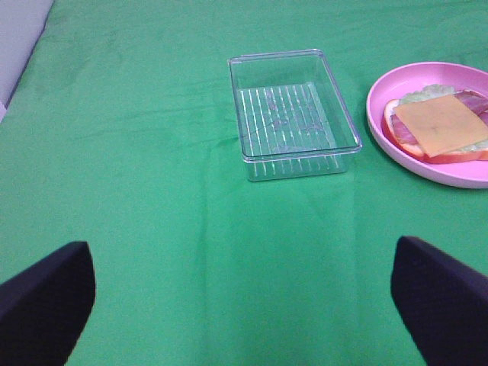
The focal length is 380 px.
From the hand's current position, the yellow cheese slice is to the right.
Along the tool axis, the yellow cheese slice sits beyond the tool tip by 13 inches.
